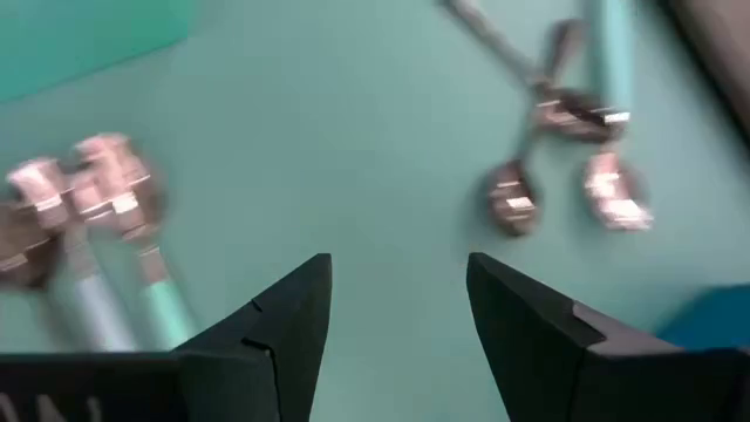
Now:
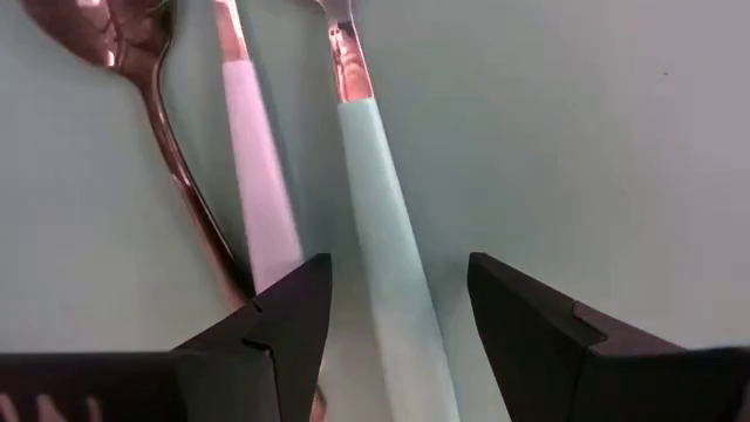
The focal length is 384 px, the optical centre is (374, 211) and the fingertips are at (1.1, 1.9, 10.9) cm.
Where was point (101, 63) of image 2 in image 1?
[12, 281]
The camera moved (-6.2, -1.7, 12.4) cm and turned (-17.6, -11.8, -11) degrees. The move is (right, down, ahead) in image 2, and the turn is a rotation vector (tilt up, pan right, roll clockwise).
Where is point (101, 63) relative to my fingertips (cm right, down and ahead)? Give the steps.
Match in image 1: (12, 281)
Lens distortion: too large to triangulate
Depth by eye: about 10.1 cm
Right of the camera = (x - centre x) * depth / focal length = (101 - 374) * 10.1 / 384 = -7.2 cm
Down from the camera = (y - centre y) * depth / focal length = (63 - 211) * 10.1 / 384 = -3.9 cm
From the fingertips = (right, down, depth) - fingertips = (-7.2, -3.9, 10.1) - (1.1, 1.9, 10.9) = (-8.3, -5.8, -0.8) cm
If I closed now, would that point be between the fingertips? no
